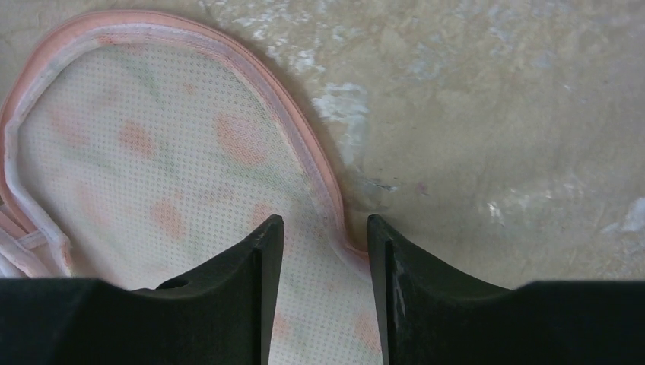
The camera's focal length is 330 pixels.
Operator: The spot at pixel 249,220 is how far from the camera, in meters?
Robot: From the viewpoint of this photo, the spot at pixel 249,220 is 0.167 m away.
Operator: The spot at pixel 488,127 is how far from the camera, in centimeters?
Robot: The spot at pixel 488,127 appears at a camera distance of 12.9 cm.
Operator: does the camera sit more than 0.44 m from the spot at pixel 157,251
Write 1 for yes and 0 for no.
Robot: 0
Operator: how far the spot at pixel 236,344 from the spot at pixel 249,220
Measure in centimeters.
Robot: Between the spot at pixel 236,344 and the spot at pixel 249,220, the distance is 9.6 cm.
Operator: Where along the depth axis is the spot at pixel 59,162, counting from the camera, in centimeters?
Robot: The spot at pixel 59,162 has a depth from the camera of 18.6 cm.
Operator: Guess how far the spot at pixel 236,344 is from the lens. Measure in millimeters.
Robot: The spot at pixel 236,344 sits 74 mm from the camera.
